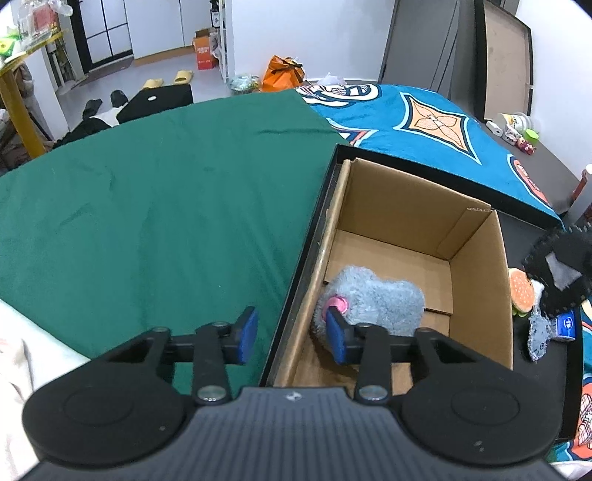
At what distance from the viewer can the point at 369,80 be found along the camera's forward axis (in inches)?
56.09

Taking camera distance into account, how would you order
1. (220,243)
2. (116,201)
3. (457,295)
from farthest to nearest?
(116,201)
(220,243)
(457,295)

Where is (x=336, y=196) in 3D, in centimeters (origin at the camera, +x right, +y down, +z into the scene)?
(3.0, -3.4, 18.5)

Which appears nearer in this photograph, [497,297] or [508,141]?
[497,297]

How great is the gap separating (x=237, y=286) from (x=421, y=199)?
19.0cm

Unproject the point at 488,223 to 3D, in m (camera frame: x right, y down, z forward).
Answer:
(0.177, -0.020, 0.203)

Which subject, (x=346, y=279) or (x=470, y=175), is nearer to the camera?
(x=346, y=279)

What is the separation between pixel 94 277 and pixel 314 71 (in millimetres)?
1452

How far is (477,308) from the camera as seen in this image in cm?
18.6

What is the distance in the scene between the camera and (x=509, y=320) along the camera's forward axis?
14.3 cm

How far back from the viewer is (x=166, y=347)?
3.28 inches

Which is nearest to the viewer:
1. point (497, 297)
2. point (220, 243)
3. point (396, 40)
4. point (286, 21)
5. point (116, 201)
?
point (497, 297)

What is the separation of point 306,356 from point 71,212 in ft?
1.26

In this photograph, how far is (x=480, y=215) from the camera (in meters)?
0.21

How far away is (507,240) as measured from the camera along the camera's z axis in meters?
0.30

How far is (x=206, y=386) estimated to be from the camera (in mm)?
62

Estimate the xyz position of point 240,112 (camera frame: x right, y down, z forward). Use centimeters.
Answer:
(-9.3, -23.9, 44.5)

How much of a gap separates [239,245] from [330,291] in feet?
0.46

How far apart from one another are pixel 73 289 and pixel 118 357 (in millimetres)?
270

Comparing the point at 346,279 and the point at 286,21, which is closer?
the point at 346,279

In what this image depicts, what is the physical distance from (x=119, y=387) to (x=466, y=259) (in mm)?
278

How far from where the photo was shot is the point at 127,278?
26.2 cm

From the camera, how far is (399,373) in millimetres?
194
